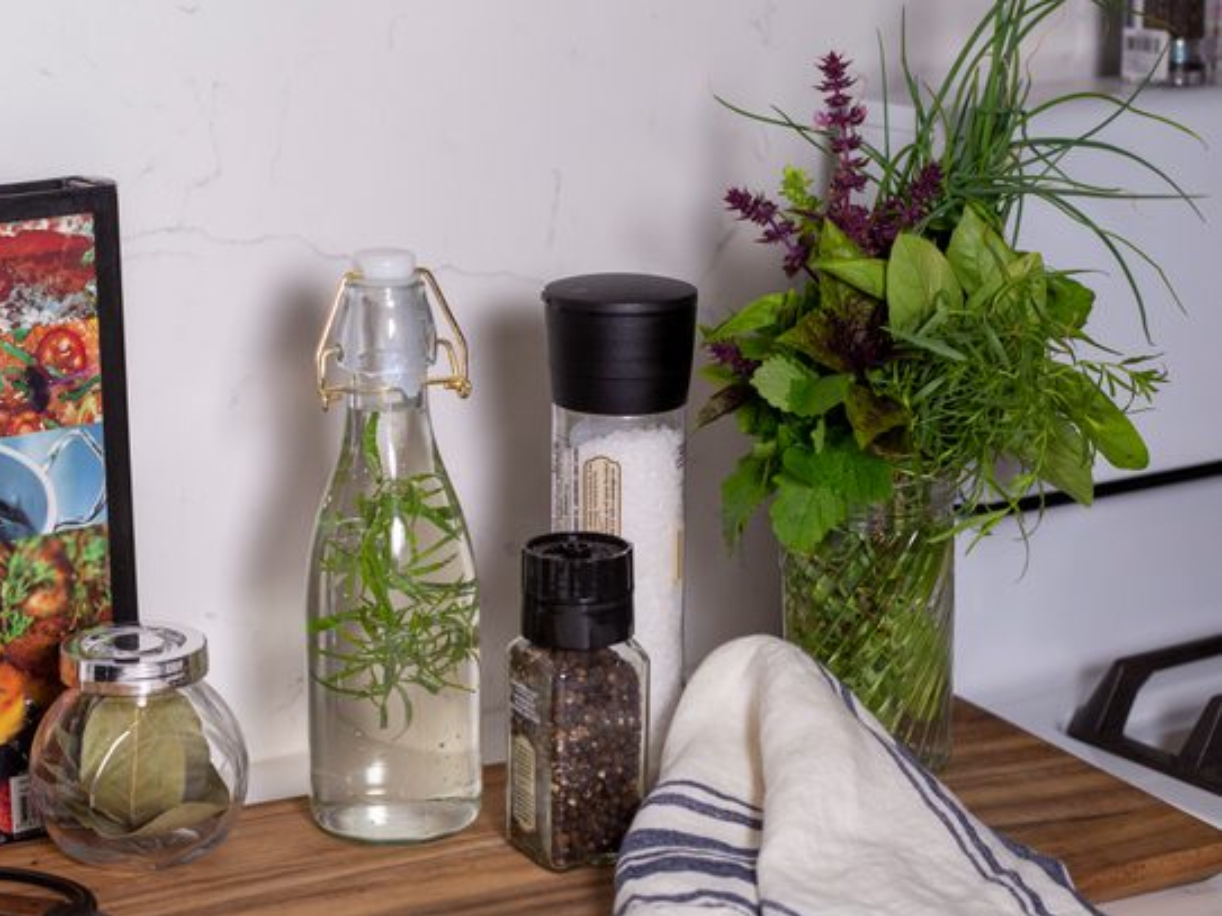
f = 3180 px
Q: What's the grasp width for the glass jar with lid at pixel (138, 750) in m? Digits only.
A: 0.1
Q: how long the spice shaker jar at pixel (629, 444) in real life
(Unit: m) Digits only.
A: 0.2
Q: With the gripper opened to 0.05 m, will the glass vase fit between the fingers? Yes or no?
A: No
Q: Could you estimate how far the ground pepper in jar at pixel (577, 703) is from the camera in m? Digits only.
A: 1.3
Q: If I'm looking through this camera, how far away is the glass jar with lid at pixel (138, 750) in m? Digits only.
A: 1.3
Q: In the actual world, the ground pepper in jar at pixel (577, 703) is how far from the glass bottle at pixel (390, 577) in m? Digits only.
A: 0.1
